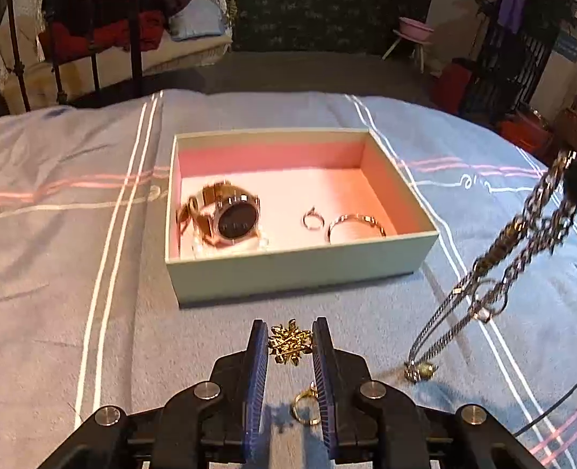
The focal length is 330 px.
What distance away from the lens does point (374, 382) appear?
0.078m

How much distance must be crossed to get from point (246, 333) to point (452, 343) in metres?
0.156

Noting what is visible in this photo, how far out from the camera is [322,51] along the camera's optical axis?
2.424 meters

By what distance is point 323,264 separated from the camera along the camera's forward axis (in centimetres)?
22.8

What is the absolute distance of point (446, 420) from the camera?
2.64 inches

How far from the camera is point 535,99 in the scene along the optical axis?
1.937 meters

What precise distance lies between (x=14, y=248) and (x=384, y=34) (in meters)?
3.106

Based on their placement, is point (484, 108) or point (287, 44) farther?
point (287, 44)

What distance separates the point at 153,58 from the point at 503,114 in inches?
90.21

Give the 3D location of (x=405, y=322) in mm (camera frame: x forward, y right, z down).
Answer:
(234, 89, 66)

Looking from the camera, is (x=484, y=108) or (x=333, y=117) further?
(x=484, y=108)

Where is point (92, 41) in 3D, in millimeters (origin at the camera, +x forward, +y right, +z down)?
(662, -526, -525)

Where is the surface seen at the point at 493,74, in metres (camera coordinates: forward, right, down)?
(1.704, 1.359, -1.080)

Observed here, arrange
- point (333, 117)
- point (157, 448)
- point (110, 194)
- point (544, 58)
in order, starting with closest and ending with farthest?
point (157, 448) < point (110, 194) < point (333, 117) < point (544, 58)

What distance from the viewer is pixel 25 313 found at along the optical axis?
0.196 m

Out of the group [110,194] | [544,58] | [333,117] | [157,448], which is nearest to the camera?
[157,448]

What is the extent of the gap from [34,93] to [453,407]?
153.1 centimetres

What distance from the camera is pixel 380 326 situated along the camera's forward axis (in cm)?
22.9

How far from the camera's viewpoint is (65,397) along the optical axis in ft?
0.524

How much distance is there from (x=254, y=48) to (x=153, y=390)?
2.518 metres

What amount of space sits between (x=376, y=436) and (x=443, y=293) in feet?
0.734

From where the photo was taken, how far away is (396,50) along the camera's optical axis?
102.25 inches

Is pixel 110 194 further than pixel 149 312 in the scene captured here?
Yes
